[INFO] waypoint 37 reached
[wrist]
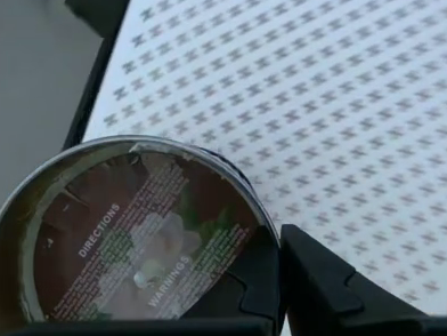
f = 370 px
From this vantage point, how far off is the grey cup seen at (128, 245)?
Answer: 0.117 m
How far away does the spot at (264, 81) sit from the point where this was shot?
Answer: 0.201 m
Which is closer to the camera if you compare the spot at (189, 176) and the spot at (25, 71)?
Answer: The spot at (189, 176)
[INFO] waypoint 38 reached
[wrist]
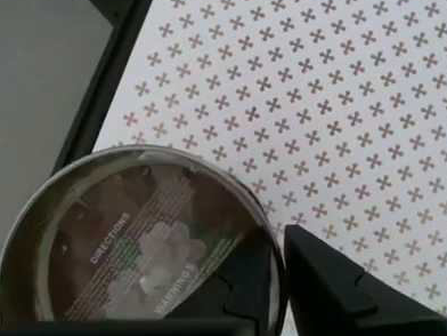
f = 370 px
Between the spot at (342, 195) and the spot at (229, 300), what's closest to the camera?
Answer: The spot at (229, 300)
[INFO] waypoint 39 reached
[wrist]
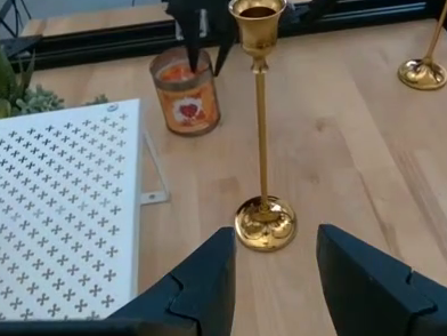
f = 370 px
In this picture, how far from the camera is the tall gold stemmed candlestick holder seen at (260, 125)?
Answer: 0.277 m
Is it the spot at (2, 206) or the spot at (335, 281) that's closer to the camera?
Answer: The spot at (335, 281)
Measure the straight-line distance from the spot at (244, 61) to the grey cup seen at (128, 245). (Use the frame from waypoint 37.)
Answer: 0.126 m
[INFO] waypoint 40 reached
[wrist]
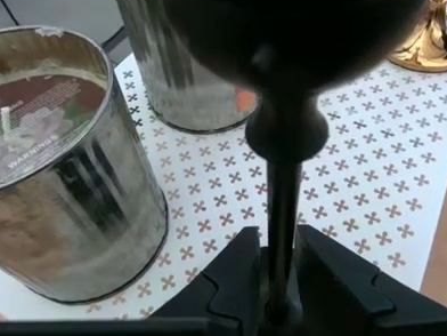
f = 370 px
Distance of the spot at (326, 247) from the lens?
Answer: 0.087 m
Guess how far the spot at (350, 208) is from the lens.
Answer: 0.177 m
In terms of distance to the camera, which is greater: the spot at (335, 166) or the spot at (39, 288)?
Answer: The spot at (335, 166)
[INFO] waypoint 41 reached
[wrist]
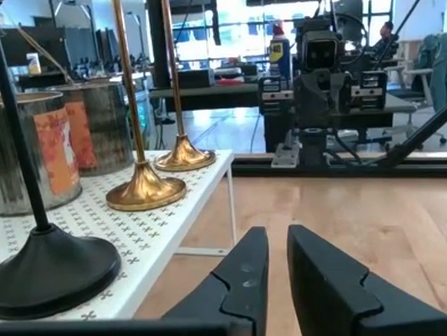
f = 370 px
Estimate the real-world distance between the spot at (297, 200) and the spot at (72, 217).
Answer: 0.411 m
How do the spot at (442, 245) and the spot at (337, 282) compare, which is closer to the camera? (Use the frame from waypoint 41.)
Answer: The spot at (337, 282)
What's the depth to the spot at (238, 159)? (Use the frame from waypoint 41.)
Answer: 0.806 m
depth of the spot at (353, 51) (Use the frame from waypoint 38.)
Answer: 0.175 m
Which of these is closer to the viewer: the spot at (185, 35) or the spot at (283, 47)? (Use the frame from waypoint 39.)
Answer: The spot at (185, 35)
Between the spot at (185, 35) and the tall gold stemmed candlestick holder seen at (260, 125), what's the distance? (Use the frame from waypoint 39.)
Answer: 0.199 m
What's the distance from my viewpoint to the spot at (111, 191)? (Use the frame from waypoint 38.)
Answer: 0.118 m
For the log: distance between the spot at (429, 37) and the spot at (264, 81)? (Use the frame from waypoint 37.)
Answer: 0.091 m
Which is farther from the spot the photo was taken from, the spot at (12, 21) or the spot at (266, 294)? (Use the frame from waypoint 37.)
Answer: The spot at (12, 21)
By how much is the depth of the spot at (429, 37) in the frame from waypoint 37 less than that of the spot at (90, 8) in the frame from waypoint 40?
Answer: 1.792 m
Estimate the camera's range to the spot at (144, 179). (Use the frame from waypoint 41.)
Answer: 0.299 m
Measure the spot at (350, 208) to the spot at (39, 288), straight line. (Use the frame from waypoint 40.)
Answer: 0.141 m
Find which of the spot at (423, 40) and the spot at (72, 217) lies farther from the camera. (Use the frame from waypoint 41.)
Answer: The spot at (423, 40)
